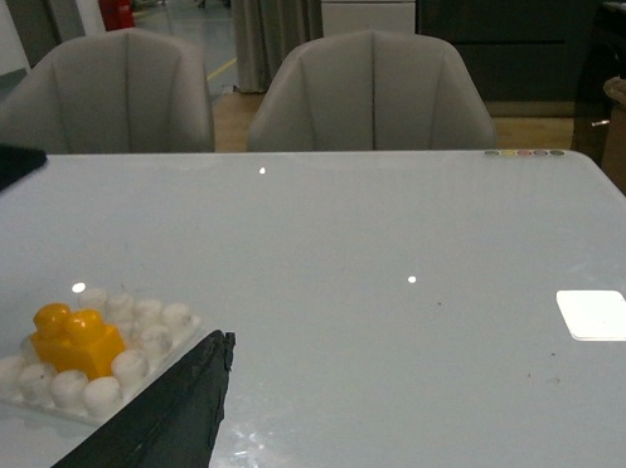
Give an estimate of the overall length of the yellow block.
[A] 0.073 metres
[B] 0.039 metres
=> A
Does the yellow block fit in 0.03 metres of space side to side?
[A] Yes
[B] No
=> B
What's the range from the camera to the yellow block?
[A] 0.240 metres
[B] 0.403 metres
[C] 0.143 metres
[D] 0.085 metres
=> B
